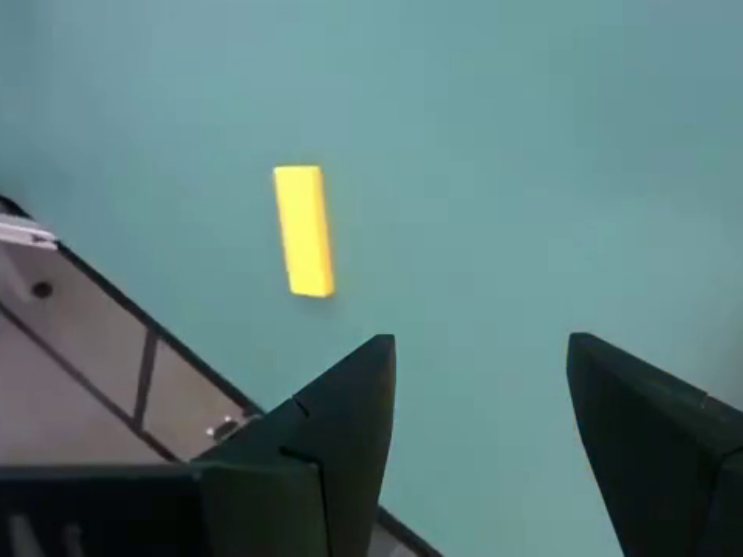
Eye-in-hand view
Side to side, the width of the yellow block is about 32 mm.
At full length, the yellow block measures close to 91 mm.
